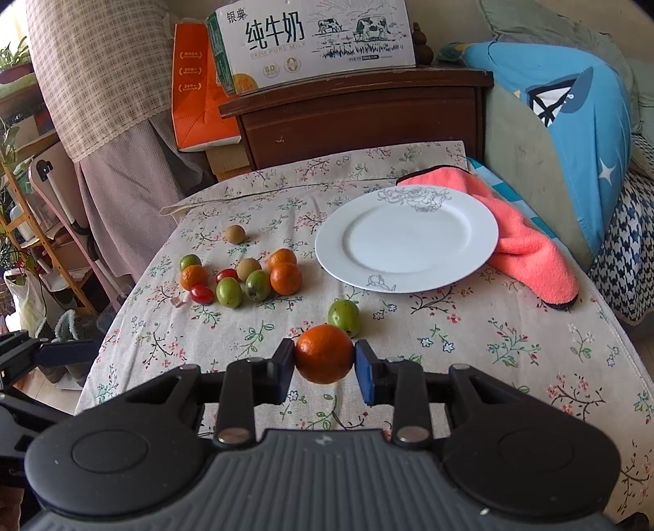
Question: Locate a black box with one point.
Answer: The camera can't see the black box from here.

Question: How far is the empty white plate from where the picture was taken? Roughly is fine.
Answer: Close to 321 millimetres.

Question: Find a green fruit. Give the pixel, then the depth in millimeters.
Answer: [343, 315], 240 millimetres

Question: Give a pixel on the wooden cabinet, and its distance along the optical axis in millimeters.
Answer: [360, 119], 481 millimetres

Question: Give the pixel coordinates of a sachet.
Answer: I don't see any sachet in this image.

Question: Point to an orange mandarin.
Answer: [324, 353]

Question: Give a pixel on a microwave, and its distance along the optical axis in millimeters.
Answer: I can't tell, because I don't see any microwave.

